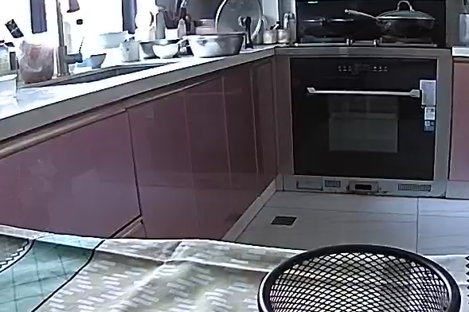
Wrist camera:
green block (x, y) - not visible
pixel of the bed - can't see any bed
